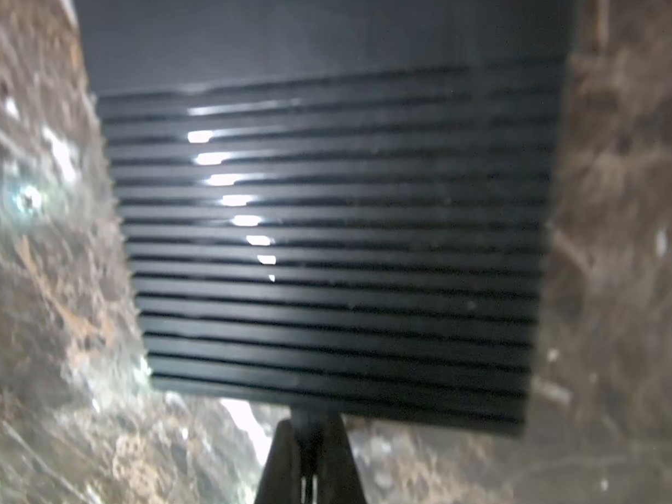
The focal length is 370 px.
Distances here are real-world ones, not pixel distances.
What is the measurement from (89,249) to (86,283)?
0.035ft

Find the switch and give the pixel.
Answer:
(326,198)

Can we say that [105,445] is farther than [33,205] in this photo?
Yes

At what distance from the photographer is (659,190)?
69mm

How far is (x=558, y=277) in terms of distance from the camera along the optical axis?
78 mm

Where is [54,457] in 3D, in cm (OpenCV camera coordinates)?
(-10.4, 7.1, 13.4)

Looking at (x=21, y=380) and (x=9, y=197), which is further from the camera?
(x=21, y=380)

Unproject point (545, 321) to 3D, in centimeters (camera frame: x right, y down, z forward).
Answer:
(4.4, 1.3, 8.2)

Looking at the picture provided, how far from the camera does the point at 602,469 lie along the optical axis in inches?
3.66

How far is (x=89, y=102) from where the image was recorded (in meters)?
0.080

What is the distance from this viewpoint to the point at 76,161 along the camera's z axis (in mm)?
87

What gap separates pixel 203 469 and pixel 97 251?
0.073 m

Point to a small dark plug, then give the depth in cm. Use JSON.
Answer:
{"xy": [308, 422], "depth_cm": 8.4}

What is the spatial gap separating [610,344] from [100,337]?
5.10 inches

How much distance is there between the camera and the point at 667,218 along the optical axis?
71mm

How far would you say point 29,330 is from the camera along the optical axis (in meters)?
0.112

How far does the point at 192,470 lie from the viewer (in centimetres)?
12.1

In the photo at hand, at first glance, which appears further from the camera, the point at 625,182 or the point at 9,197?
the point at 9,197

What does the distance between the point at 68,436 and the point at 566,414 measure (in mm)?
153
